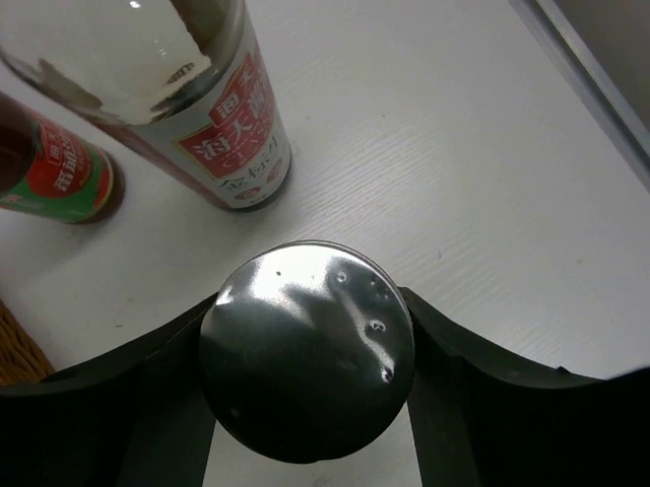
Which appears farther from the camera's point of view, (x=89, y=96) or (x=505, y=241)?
(x=505, y=241)

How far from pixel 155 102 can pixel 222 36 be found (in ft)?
0.083

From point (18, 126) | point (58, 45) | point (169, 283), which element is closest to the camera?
point (58, 45)

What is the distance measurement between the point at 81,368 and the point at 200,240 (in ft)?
0.608

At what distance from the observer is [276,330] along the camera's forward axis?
99 millimetres

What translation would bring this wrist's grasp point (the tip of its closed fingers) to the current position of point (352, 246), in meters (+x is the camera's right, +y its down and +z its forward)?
(0.022, -0.020, 0.112)

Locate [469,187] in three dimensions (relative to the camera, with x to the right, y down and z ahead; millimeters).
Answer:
(95, -40, 265)

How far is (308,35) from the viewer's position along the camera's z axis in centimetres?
27.2

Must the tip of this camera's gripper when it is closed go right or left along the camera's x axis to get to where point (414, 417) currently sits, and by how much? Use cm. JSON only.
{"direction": "right", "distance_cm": 3.1}

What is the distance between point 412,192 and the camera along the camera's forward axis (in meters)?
0.264

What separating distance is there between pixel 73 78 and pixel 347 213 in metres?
0.181

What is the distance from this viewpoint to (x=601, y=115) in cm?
27.3

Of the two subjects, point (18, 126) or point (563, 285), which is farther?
point (563, 285)

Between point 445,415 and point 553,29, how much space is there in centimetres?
30.1

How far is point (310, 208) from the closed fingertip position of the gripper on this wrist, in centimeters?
12.2

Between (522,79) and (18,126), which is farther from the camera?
(522,79)

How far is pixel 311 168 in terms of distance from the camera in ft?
0.868

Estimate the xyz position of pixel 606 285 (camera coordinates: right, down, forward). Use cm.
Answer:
(18.5, 2.6, 26.1)

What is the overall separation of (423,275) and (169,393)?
19.7 centimetres

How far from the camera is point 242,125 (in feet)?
0.462

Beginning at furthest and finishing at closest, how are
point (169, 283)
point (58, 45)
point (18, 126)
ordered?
point (169, 283)
point (18, 126)
point (58, 45)

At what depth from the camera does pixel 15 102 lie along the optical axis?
17.9 cm

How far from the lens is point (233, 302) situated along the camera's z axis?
4.01 inches

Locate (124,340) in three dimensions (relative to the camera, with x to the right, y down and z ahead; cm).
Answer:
(-13.0, 6.0, 25.5)

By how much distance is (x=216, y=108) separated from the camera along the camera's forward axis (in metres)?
0.120

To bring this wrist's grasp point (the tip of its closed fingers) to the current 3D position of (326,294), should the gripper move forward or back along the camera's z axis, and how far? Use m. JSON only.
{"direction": "back", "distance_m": 0.048}
